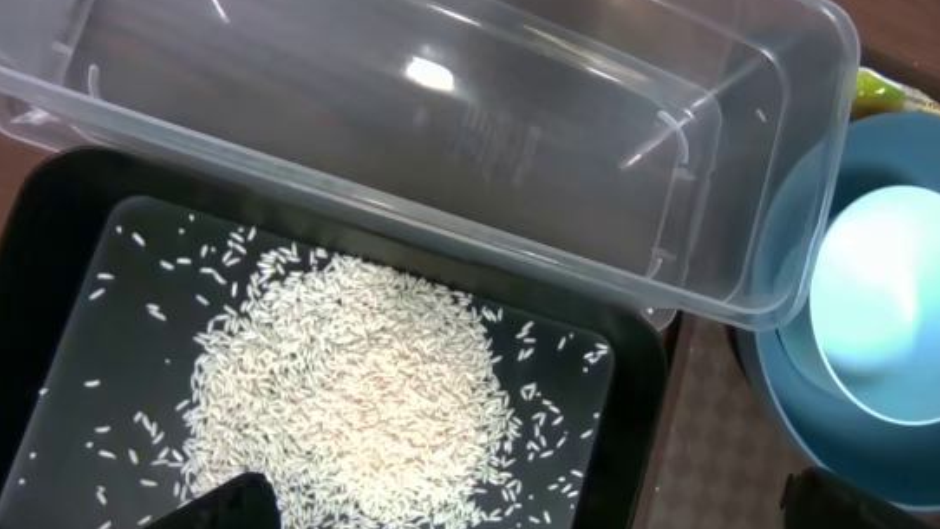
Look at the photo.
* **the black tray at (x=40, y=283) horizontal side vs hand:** left
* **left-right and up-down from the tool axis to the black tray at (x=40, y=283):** left 7.9 in and down 0.9 in
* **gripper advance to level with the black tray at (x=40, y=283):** 5.5 in
